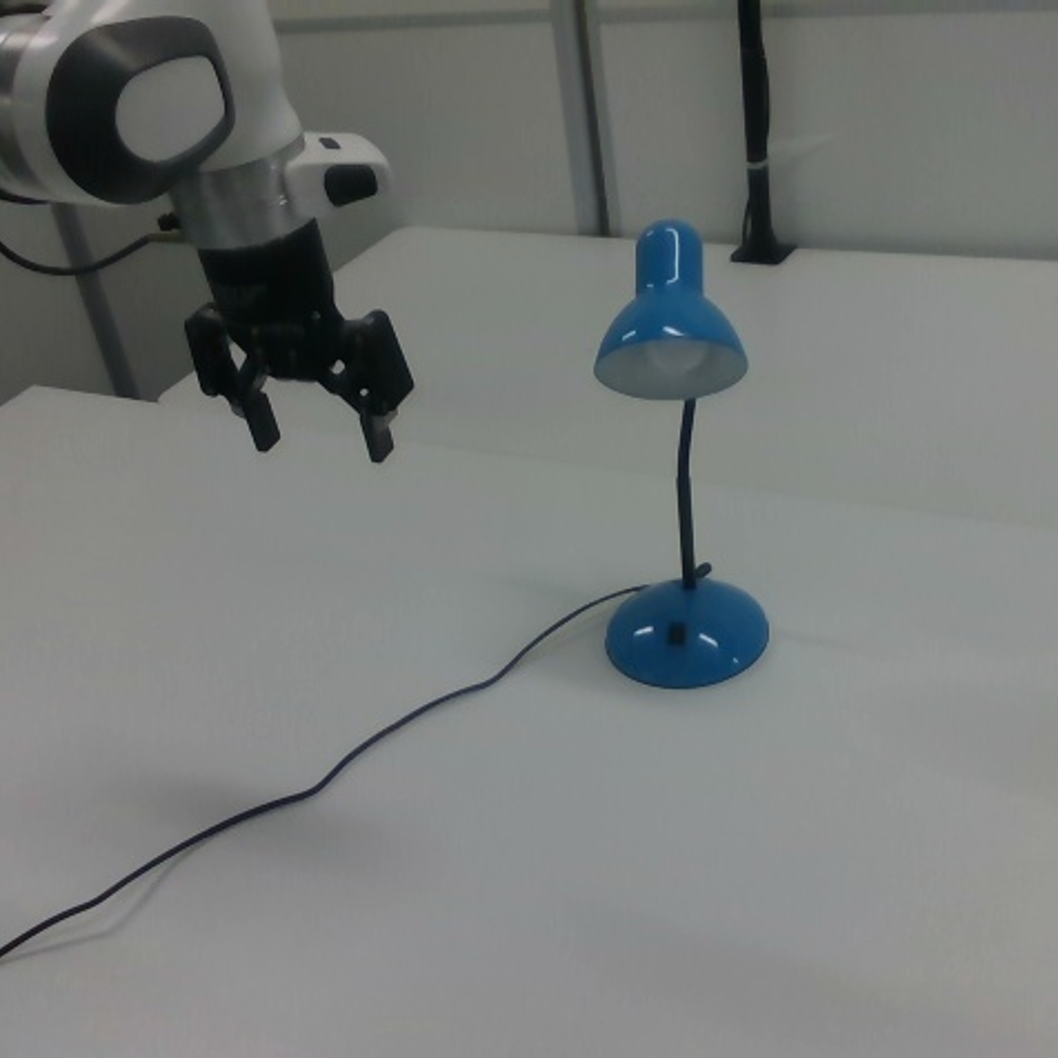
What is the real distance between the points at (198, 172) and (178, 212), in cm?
3.7
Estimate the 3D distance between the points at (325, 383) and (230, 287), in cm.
8.6
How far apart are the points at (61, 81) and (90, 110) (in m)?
0.018
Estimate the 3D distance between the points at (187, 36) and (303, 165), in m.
0.106
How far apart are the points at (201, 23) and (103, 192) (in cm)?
10.8
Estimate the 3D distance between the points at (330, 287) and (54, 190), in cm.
19.2
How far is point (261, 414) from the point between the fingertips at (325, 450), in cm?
5.1
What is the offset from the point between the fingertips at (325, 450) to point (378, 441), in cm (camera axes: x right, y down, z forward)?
4.1, -0.4, -3.3
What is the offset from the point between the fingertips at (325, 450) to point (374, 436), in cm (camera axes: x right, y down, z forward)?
3.9, -0.7, -3.7
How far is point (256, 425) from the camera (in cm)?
92.3
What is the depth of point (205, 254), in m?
0.823
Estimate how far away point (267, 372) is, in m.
0.885
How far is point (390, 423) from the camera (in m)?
0.892
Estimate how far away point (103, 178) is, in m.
0.682
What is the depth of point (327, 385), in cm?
86.4
